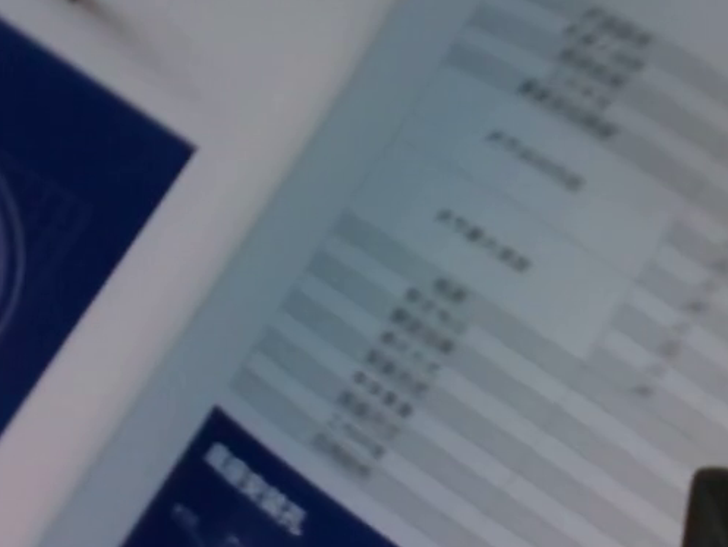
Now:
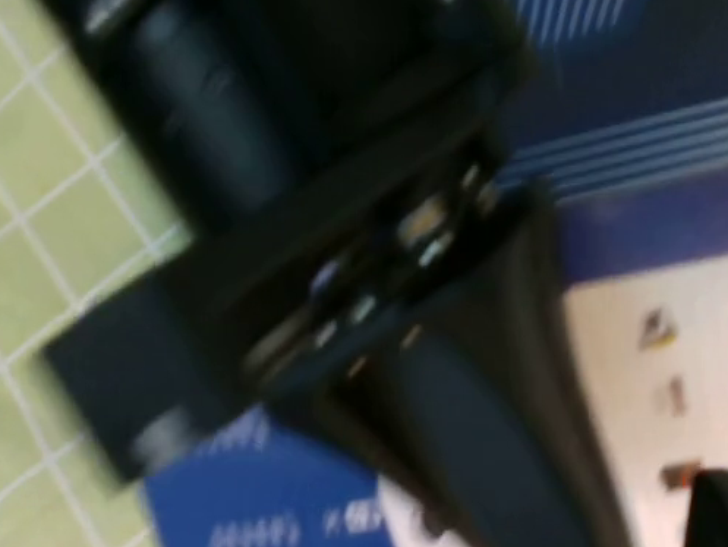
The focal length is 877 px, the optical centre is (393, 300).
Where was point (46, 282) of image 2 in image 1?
out of view
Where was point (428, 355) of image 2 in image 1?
out of view
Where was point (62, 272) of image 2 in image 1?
out of view
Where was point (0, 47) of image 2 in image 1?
out of view
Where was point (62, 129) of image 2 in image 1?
out of view
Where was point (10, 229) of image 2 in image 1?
out of view
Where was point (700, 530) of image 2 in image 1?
on the gripper
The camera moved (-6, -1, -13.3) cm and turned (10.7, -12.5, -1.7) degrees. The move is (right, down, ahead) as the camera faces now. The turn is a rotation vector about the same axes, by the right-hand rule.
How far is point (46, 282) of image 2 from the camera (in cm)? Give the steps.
Match in image 1: out of view, so can't triangulate
Depth ≈ 37.1 cm
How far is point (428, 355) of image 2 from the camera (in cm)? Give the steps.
Match in image 1: out of view, so can't triangulate
Depth ≈ 15.2 cm
